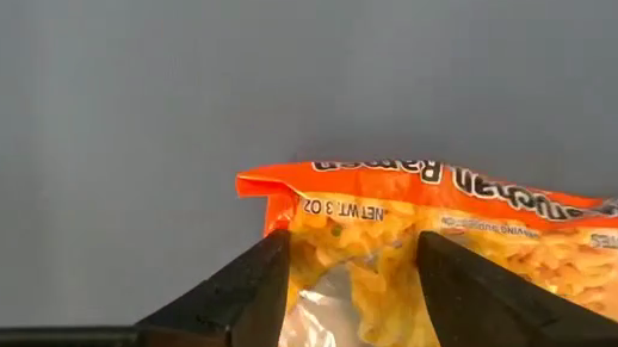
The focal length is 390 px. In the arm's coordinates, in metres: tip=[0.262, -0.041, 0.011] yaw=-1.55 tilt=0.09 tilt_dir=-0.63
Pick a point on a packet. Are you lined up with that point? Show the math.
Packet: pixel (604, 249)
Where the gripper would land: (355, 247)
Offset right in the picture ≈ 0.065 m
Offset up in the picture ≈ 0.003 m
Picture right, in the arm's axes = (cos(yaw), sin(yaw)) = (cos(-1.55), sin(-1.55)) = (0.021, -1.000)
Picture up, in the arm's axes = (-sin(yaw), cos(yaw)) = (1.000, 0.021)
Move = offset right × picture right + offset up × picture up = 0.065 × (0.021, -1.000) + 0.003 × (1.000, 0.021) = (0.004, -0.065) m
Goal = tip + move = (0.262, -0.041) + (0.004, -0.065) = (0.266, -0.106) m
Length of the move = √(0.004² + (-0.065)²) = 0.065 m
Lined up (within 0.02 m)? 0.065 ≥ 0.02, so no
